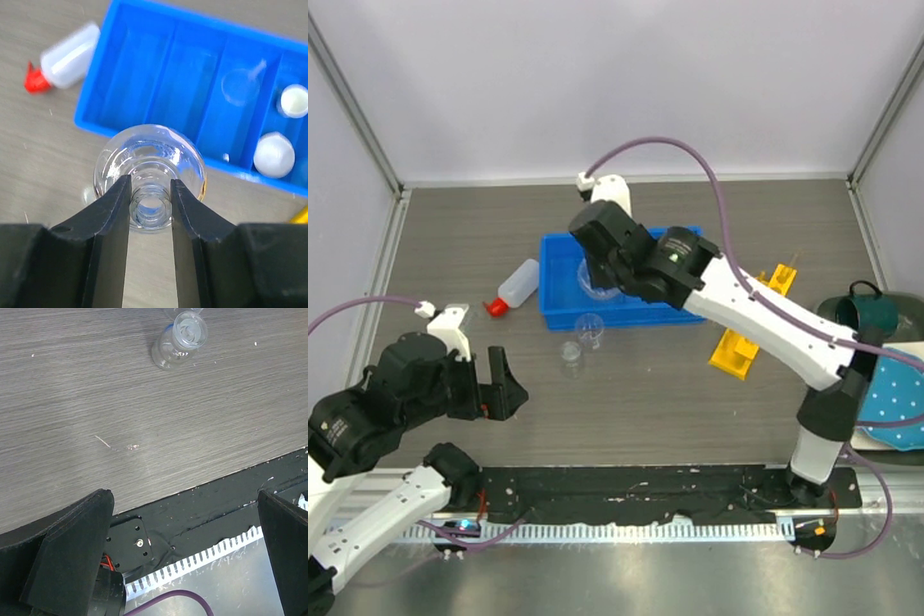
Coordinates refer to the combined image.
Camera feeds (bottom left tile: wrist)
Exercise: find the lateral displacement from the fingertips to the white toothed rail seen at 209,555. Just about 3 cm to the right.
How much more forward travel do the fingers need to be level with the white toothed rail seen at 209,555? Roughly 6 cm ahead of the tips.
